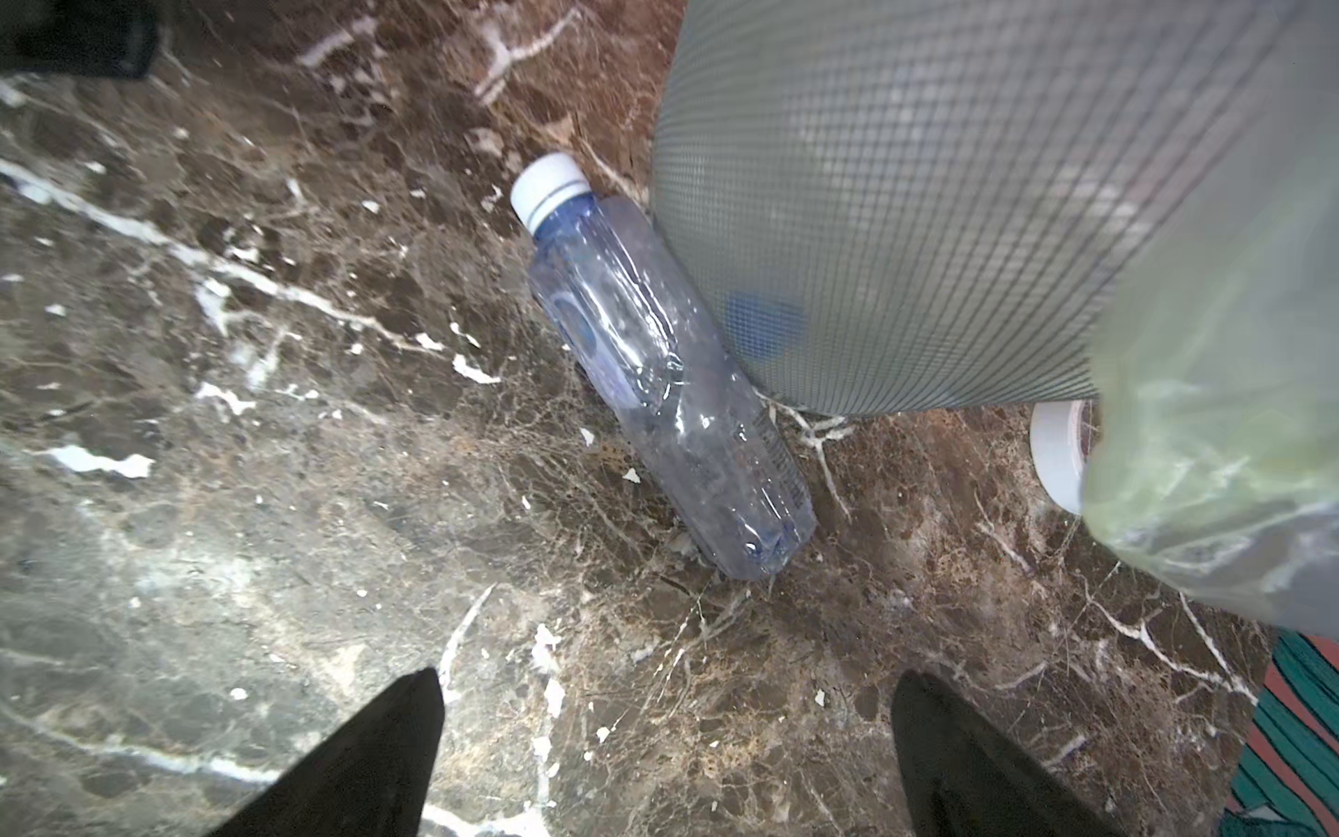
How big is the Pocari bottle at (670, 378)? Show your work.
Actual span ~ 18.0 cm
Endpoints: (532, 164), (787, 560)
Span in pixels = sqrt((787 - 532)**2 + (560 - 164)**2) = 471 px
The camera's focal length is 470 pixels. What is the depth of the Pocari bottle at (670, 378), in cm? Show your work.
Depth = focal length * actual span / span in pixels = 470 * 18.0 / 471 = 18.0 cm
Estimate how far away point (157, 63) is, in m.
0.19
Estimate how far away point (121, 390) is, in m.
0.18
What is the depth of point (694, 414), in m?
0.18
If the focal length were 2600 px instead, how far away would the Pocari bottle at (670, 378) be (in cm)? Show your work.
Depth = focal length * actual span / span in pixels = 2600 * 18.0 / 471 = 99.4 cm
